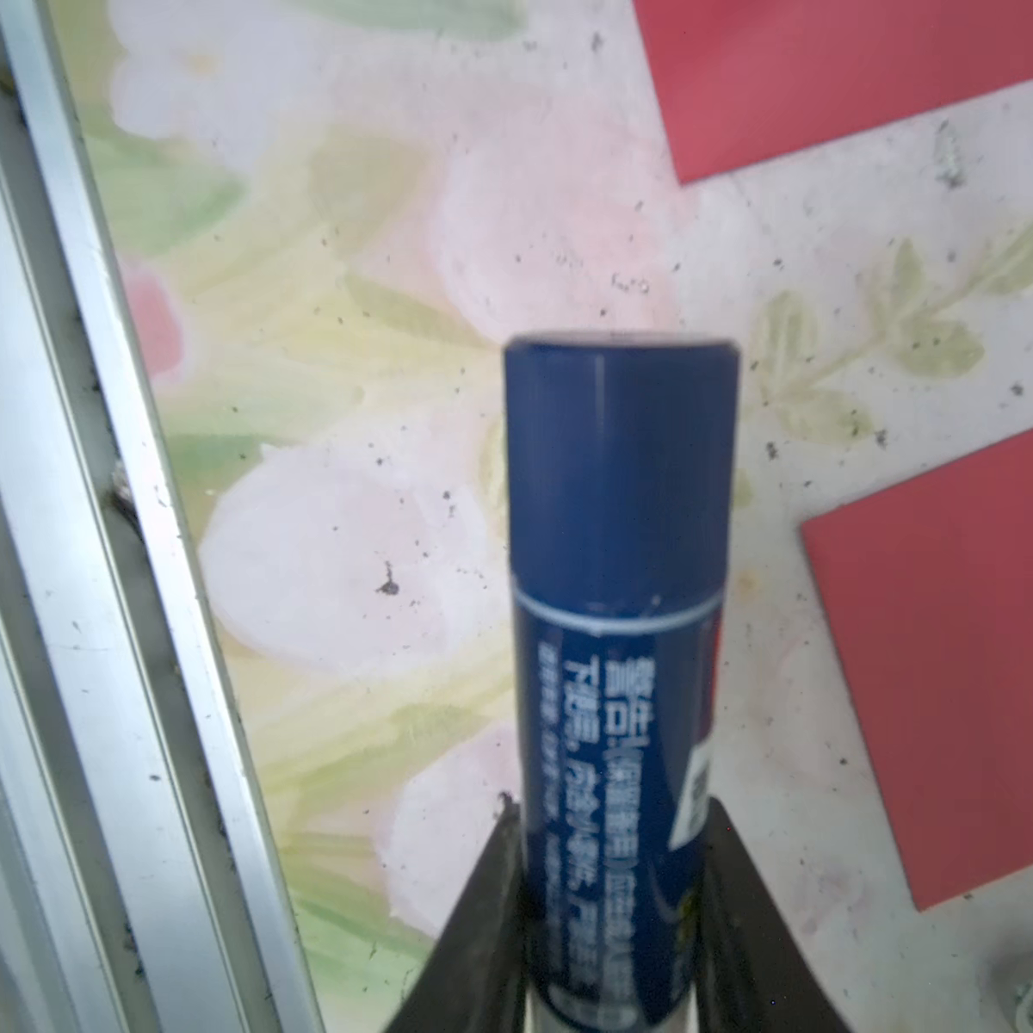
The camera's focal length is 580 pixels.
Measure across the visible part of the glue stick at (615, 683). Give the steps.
Physical size ≈ 2.2 cm
Edges: (516, 683), (713, 683)
Size in pixels = 713 − 516 = 197 px
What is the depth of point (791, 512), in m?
0.15
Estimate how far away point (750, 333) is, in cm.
14.5
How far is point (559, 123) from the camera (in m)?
0.14
